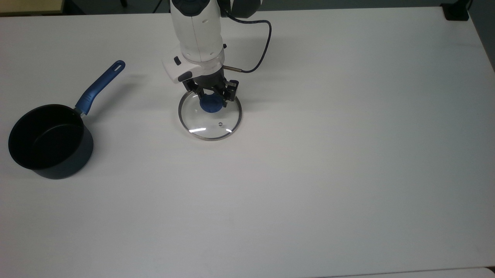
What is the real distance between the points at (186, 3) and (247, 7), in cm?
13.8
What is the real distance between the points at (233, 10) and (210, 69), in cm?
12.5
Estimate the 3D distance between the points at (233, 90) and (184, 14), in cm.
25.5
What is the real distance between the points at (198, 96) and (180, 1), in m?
0.33
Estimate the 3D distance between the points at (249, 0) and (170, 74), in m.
0.21
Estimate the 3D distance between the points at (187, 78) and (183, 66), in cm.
2.8
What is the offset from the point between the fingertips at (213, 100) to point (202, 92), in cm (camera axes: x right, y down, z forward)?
-2.8, -2.0, -1.6
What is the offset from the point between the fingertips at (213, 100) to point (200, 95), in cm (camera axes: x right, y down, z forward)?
-3.1, -1.2, -2.4
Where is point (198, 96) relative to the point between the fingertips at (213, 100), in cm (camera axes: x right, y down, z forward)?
-3.6, -0.8, -2.3
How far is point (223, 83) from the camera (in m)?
0.80
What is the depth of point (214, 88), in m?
0.81
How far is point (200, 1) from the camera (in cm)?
58.2
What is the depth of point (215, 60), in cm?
69.7
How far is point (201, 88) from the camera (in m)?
0.83
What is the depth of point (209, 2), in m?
0.59
